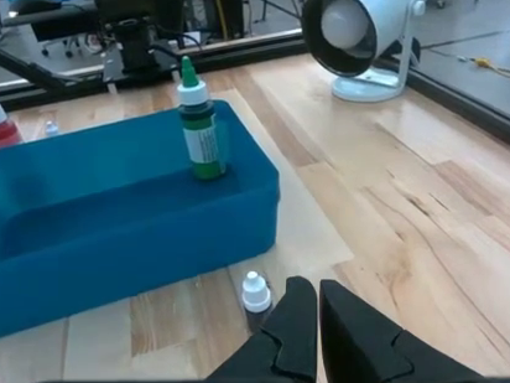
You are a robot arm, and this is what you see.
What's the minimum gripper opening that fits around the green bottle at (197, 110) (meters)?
0.032 m
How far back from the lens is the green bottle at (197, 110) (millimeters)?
377 mm
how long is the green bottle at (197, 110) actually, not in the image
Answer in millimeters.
119 mm
